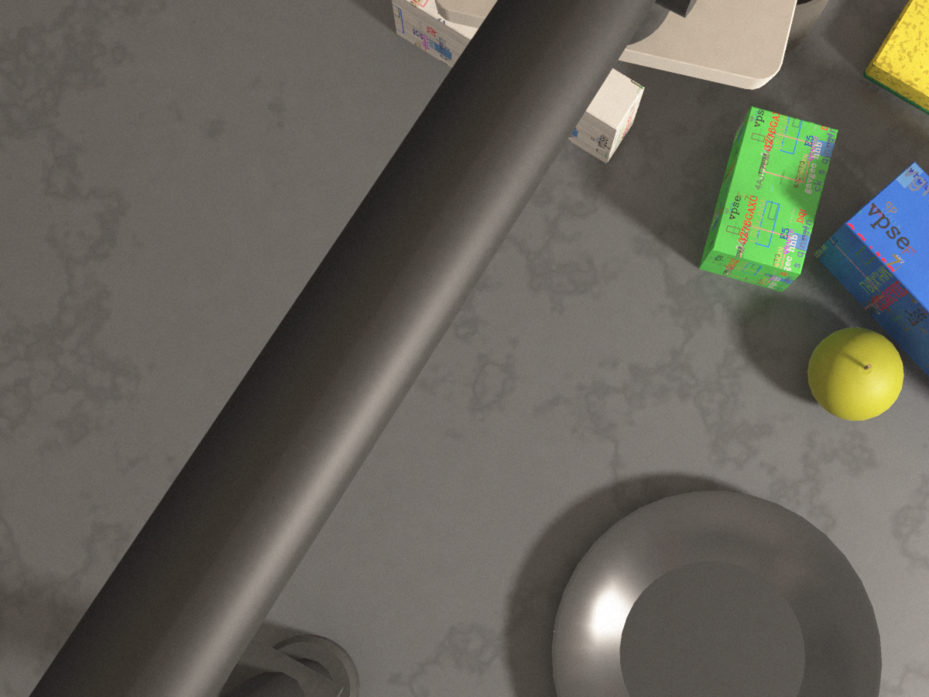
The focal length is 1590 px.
Tell me the distance from the viewpoint to the spot at (437, 171). (Unit: cm)
44.0 centimetres

Tell me the distance from the viewpoint to the box near (769, 199). (Unit: cm)
105.2 centimetres

Tell me the distance from the viewpoint to the spot at (493, 509). (Unit: cm)
108.7 centimetres

